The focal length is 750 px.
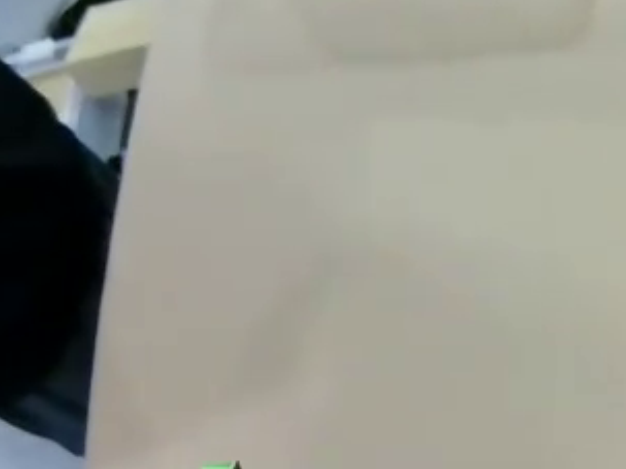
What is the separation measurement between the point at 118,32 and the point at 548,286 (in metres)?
1.453

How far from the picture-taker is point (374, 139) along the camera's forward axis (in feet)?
1.872

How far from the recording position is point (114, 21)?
5.635 feet

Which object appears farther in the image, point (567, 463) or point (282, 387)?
point (282, 387)

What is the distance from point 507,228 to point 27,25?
2.064m

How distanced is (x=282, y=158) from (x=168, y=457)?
0.796 ft

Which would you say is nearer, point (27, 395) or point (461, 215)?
point (461, 215)

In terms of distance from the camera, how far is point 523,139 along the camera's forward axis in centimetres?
53.4

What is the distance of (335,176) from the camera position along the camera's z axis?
56.7 cm

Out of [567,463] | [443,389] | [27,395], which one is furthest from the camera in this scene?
[27,395]

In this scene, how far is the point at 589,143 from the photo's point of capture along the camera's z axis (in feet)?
1.694

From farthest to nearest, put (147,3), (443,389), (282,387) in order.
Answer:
(147,3)
(282,387)
(443,389)

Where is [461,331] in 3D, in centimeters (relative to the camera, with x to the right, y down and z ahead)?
(9.8, 6.5, 49.0)

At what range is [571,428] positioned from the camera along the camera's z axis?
1.455 feet

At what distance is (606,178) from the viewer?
502mm

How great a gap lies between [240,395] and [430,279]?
0.513 ft

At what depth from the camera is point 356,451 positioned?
0.480 m

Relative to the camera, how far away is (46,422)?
0.857 meters

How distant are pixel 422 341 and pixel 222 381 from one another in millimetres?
146

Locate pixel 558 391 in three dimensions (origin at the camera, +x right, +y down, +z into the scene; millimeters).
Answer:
(156, 101, 455)

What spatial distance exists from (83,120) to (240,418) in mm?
1444

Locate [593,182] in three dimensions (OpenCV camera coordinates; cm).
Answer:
(19.7, -3.8, 50.3)

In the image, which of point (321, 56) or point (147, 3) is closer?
point (321, 56)
